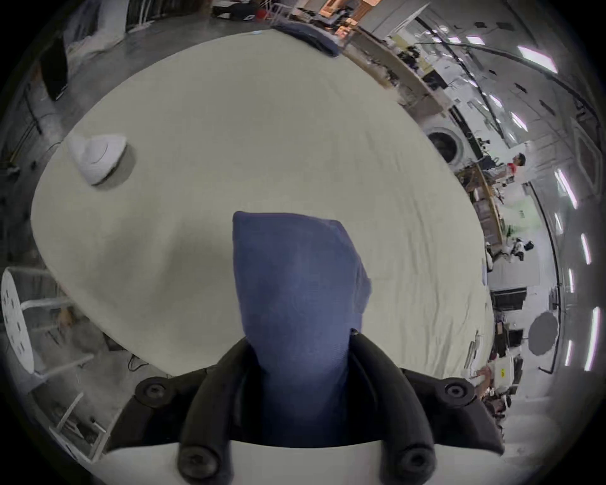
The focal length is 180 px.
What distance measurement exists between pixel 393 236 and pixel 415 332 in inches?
9.50

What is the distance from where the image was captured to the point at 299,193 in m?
0.238

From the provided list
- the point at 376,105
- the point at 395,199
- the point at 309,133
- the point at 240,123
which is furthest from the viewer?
the point at 376,105

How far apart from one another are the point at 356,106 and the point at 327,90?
0.315ft

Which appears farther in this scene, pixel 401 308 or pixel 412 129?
pixel 412 129

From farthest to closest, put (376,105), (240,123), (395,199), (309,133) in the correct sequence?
(376,105) > (395,199) > (309,133) > (240,123)

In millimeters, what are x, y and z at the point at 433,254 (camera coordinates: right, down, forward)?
(363, 34, 418)

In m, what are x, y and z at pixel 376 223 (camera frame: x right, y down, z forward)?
(0.132, -0.035, 0.307)

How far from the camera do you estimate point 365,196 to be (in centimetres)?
30.5

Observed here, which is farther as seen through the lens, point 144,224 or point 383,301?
point 383,301

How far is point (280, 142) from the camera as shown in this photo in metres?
0.238

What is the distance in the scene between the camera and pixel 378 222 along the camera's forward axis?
0.312 meters

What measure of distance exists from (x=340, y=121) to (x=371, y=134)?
0.343 ft

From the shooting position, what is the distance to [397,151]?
43.2cm

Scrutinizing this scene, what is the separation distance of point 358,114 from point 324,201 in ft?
1.040

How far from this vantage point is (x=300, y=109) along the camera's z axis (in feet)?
0.909

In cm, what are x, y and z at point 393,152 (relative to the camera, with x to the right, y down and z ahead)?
(24.9, -24.8, 41.6)

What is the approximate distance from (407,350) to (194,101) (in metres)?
0.630

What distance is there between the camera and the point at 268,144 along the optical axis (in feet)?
0.749

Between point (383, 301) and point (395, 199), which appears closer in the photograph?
point (383, 301)

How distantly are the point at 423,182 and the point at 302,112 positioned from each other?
0.448 metres

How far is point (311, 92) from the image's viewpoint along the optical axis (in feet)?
1.012

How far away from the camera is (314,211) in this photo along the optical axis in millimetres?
245
